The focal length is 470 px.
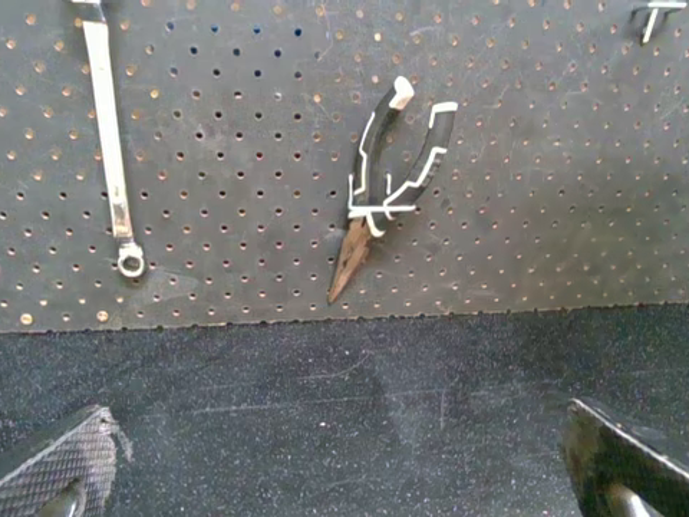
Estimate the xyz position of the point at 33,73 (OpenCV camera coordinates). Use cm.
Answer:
(-18.7, -11.1, 27.1)

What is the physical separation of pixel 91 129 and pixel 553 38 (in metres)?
0.313

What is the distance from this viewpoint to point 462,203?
1.163 ft

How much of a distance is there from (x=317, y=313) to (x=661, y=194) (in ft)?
0.964

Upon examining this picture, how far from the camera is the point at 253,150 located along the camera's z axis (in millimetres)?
312

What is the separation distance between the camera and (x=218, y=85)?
293 mm

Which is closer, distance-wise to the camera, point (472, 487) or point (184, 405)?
point (472, 487)

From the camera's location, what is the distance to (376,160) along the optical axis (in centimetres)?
33.2

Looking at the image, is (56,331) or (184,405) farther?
(56,331)

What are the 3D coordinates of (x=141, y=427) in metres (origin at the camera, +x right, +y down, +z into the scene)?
(-0.121, 0.100, 0.270)

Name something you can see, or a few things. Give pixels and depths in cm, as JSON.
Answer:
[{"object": "hanging pliers", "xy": [388, 178], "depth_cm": 33.7}]

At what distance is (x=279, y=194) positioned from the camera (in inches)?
12.87

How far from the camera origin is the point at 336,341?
352mm

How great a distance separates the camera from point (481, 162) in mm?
345

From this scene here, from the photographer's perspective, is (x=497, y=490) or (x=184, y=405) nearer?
(x=497, y=490)

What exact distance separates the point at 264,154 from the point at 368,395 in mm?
176

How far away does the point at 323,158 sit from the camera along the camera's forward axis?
1.060 feet

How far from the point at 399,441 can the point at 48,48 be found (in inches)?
12.36
